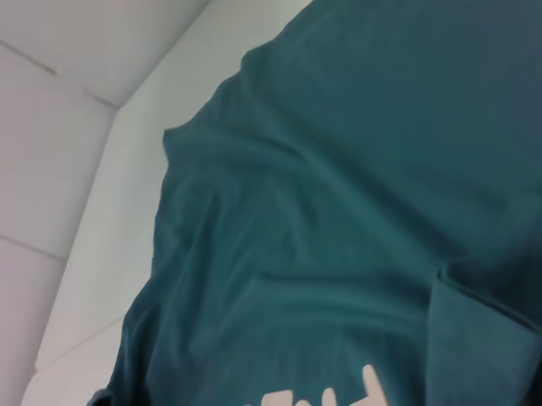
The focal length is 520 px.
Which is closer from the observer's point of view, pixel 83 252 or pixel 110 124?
pixel 83 252

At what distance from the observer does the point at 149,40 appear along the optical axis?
98.8 cm

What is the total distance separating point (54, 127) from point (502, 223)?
3.151ft

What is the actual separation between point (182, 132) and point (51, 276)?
0.423 meters

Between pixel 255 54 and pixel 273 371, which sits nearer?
pixel 273 371

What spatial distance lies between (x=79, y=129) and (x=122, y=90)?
12.0cm

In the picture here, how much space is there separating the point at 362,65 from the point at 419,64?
6.6 cm

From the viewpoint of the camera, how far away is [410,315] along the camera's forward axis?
274 millimetres

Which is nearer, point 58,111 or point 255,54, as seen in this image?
point 255,54

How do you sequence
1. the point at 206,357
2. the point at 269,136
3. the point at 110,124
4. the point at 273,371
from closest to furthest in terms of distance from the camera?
1. the point at 273,371
2. the point at 206,357
3. the point at 269,136
4. the point at 110,124

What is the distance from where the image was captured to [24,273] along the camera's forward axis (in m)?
0.892

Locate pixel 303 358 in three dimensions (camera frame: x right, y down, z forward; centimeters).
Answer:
(2.1, 10.0, 33.4)

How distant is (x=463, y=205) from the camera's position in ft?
0.927

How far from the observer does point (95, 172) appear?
1.058 metres

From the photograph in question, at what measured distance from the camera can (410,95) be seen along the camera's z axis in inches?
14.34

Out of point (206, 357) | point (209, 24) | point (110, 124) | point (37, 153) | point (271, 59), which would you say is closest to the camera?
point (206, 357)

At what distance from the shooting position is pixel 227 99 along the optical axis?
62.9 centimetres

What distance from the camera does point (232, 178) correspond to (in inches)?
20.83

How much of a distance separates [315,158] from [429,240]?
139mm

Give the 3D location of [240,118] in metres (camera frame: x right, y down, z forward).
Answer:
(-0.034, -0.094, 0.577)

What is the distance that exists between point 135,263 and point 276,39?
0.325 m

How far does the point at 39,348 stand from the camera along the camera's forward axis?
2.688 ft

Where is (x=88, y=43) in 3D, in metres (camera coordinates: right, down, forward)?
(-0.351, -0.306, 1.009)
